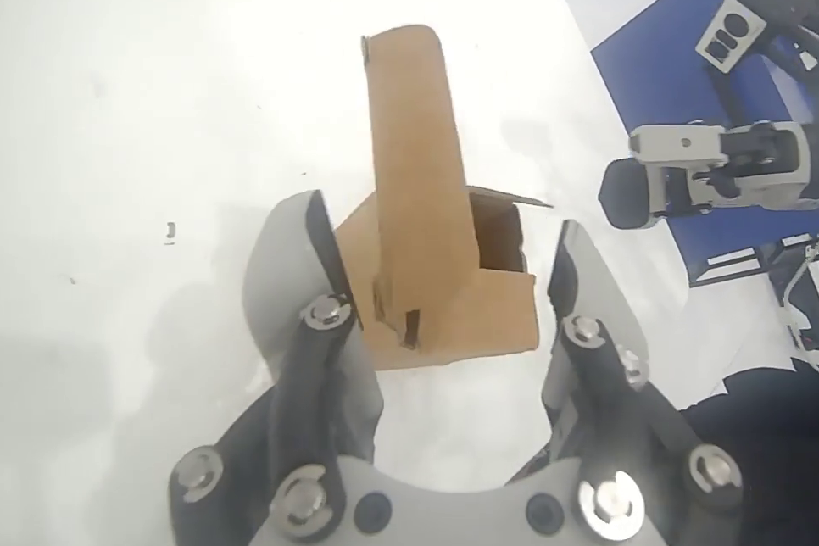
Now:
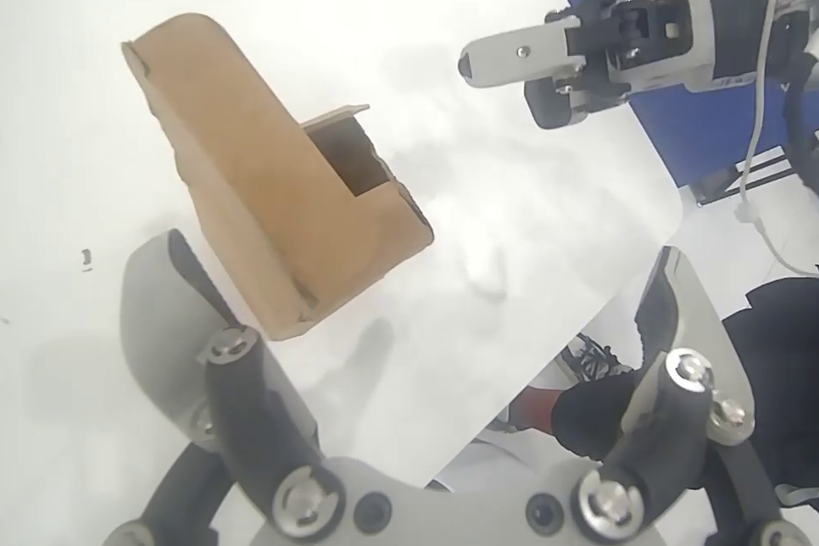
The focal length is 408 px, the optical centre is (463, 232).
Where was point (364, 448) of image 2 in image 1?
[406, 473]
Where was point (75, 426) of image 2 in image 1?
[127, 406]
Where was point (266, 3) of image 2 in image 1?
[362, 32]
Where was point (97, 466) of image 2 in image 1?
[143, 455]
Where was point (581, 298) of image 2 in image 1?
hidden
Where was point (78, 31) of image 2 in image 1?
[195, 16]
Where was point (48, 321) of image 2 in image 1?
[120, 289]
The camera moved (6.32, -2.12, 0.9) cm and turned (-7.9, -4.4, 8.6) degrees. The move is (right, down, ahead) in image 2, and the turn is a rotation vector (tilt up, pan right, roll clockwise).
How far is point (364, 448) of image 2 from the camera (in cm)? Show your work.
Match in image 1: (406, 473)
Lens distortion: small
With the camera's turn undone = (406, 473) rotated by (7.9, 4.4, -8.6) degrees = (470, 405)
Shift in x = 470 − 364 = 106 px
Pixels from centre = 470 − 463 = 7 px
Depth = (focal length × move right − pixels from centre × move ahead) ÷ shift = (408 × 6.32 − 7 × 0.9) ÷ 106 = (2578.56 − 6.3) ÷ 106 = 2572.26 ÷ 106 = 24.3 cm
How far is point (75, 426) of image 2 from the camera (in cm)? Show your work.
Match in image 1: (127, 406)
Lens distortion: too large to triangulate
Depth ≈ 17.8 cm
